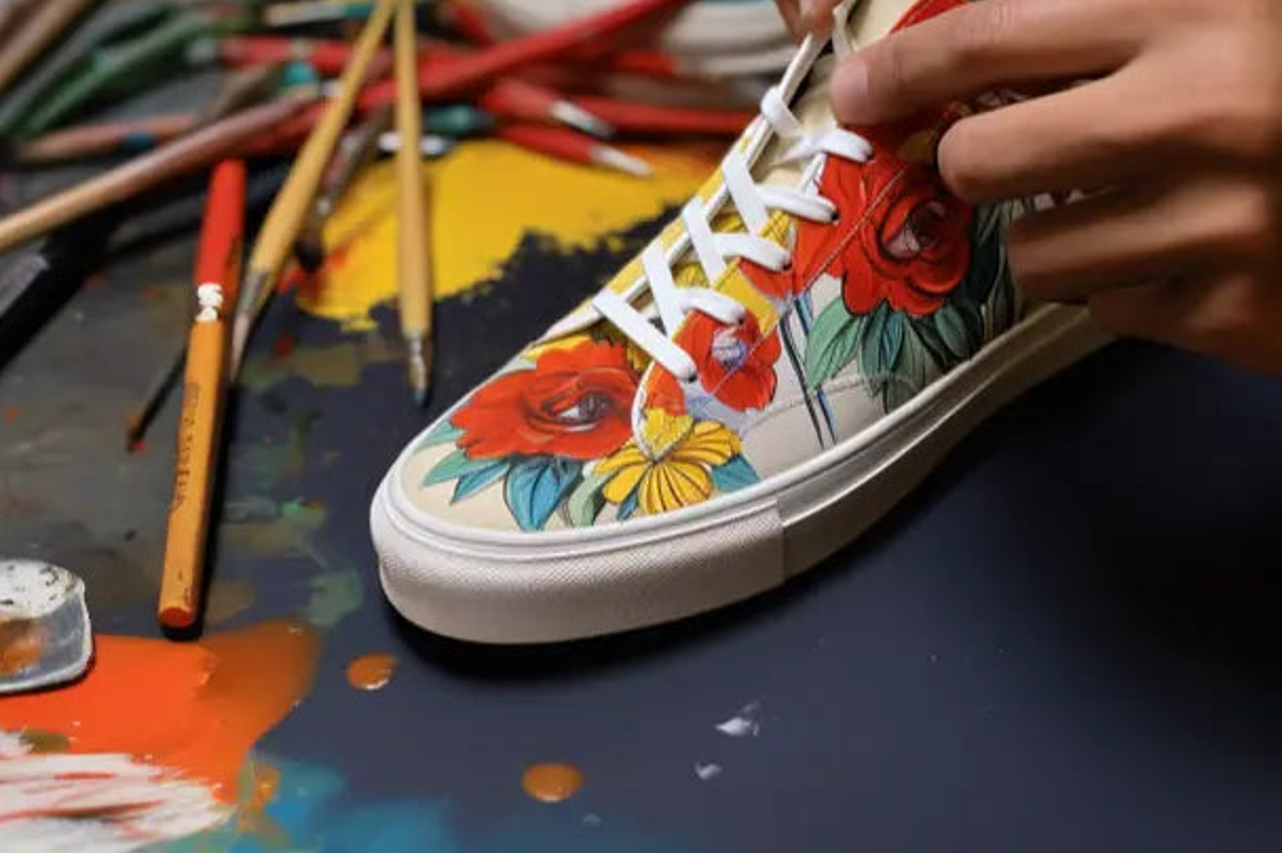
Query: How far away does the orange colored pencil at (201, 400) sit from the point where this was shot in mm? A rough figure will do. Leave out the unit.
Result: 814
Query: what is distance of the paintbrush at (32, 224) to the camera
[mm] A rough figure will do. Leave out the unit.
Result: 873
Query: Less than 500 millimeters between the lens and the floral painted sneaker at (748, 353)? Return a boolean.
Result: False
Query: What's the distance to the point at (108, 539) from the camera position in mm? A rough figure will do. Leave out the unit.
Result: 795
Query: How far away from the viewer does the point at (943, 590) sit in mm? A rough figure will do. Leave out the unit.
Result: 795
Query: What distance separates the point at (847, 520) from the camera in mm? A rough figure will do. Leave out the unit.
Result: 798
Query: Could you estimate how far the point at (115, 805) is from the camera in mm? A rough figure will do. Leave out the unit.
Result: 725
